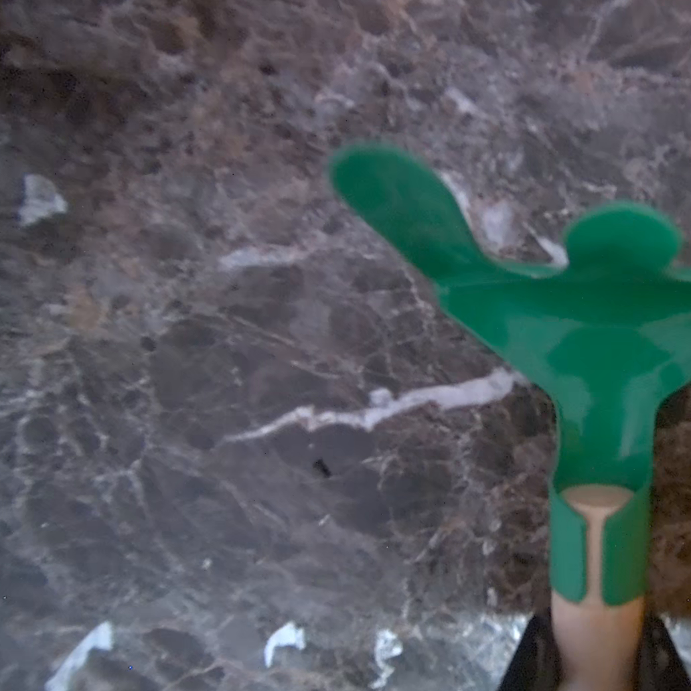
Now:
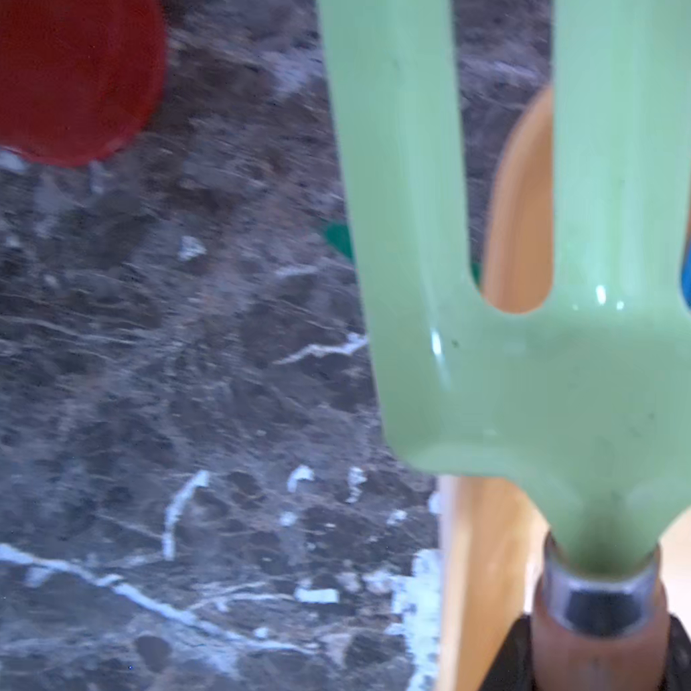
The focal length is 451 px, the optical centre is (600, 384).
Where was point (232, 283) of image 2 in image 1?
[131, 277]
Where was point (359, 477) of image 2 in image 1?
[390, 648]
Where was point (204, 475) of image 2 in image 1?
[107, 631]
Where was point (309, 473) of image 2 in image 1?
[298, 636]
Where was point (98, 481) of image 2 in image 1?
out of view
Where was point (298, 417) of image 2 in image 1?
[276, 540]
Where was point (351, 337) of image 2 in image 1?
[374, 395]
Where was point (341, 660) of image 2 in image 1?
out of view
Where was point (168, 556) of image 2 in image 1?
out of view
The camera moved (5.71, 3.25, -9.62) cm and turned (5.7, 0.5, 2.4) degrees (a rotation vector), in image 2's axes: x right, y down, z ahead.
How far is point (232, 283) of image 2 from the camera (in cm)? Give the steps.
Match in image 1: (131, 277)
Lens distortion: small
With the camera's turn undone = (131, 277) rotated by (-5.7, -0.5, -2.4) degrees = (127, 342)
Shift in x = 127 − 232 = -105 px
Pixels from centre = 127 − 600 = -473 px
Depth = (focal length × move right − pixels from centre × move ahead) ÷ shift = (451 × 5.71 − (-473) × (-9.62)) ÷ (-105) = (2575.21 − 4550.26) ÷ (-105) = -1975.05 ÷ (-105) = 18.8 cm
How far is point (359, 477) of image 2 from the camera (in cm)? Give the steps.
Match in image 1: (390, 648)
Lens distortion: small, but non-square pixels can throw off triangulation
Estimated depth ≈ 19.5 cm
